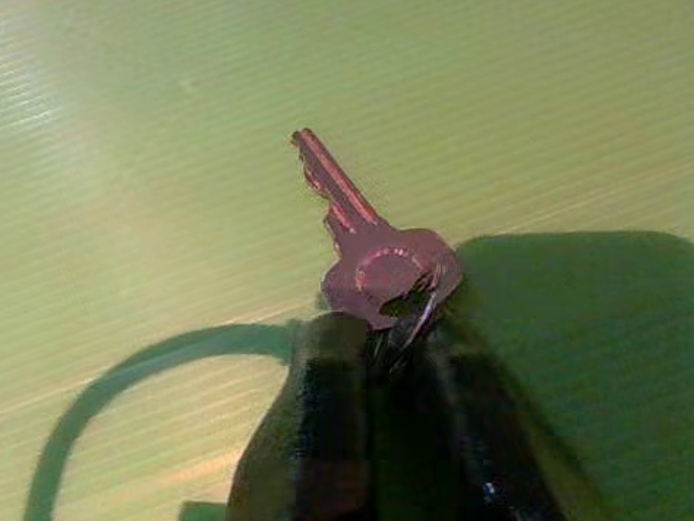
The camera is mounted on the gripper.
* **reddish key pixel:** column 357, row 230
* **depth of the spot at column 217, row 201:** 0.123 m
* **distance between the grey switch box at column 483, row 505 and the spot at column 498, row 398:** no grey switch box in view
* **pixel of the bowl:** not in frame
